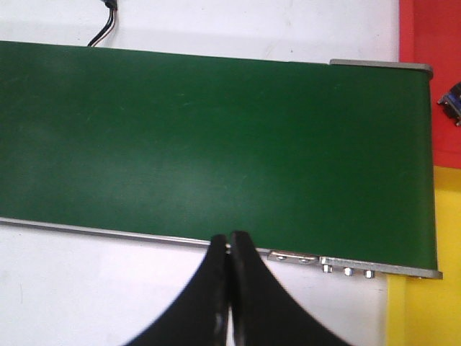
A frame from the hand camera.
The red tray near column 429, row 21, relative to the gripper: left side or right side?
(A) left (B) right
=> B
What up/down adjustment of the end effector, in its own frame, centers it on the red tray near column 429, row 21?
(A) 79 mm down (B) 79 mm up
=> B
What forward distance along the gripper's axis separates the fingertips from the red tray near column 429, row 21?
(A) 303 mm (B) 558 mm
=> A
